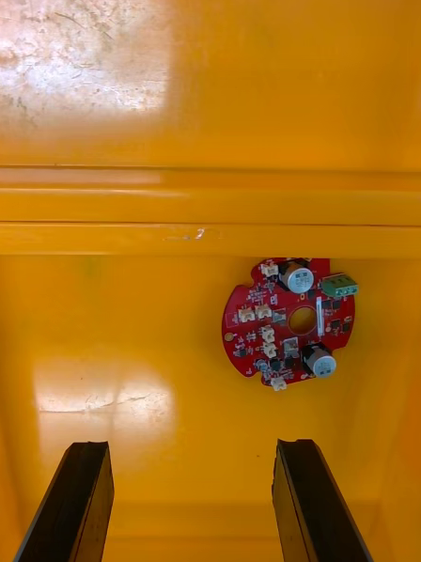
Tell me: the point at (319, 39) or the round red circuit board @ (288, 320), which is nearer the camera?
the point at (319, 39)
Which would the camera see as farther away: the point at (56, 55) or the point at (382, 507)?
the point at (382, 507)
Which is closer: the point at (300, 216), the point at (405, 28)?
the point at (300, 216)
What distance separates the point at (409, 243) from the camera?
0.168 m
Please tell me the depth of the point at (303, 395) as seen from the camera.
0.272 m
I need the actual distance from the round red circuit board @ (288, 320) to the point at (300, 216), not the on-screen one.
0.097 m
How far does the point at (303, 395) sit from the point at (405, 28)?
0.232 m
Now find how far the point at (56, 55) is from the point at (409, 243).
0.202 m
